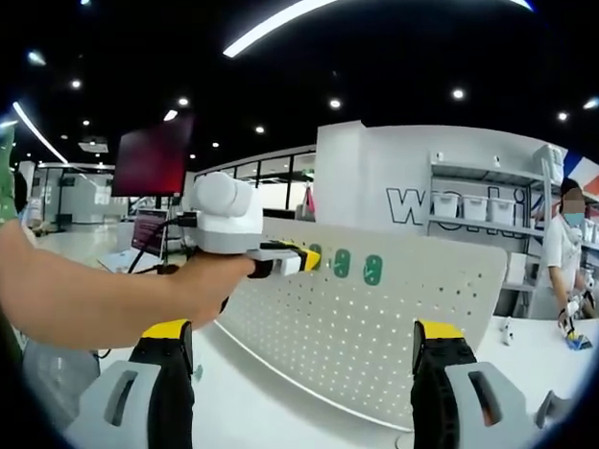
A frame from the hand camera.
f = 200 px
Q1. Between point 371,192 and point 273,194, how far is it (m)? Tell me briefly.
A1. About 2.41 m, straight-line.

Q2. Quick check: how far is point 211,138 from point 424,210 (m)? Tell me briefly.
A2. ~4.80 m

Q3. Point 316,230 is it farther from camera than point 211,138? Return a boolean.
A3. False

